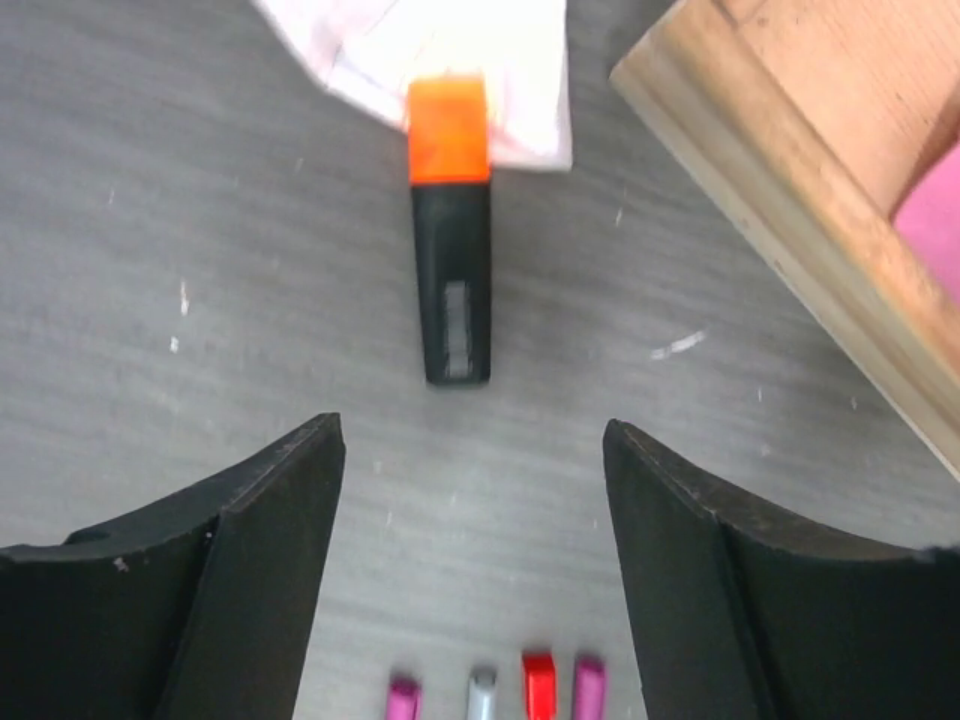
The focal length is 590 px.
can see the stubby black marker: yes
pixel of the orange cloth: no orange cloth visible
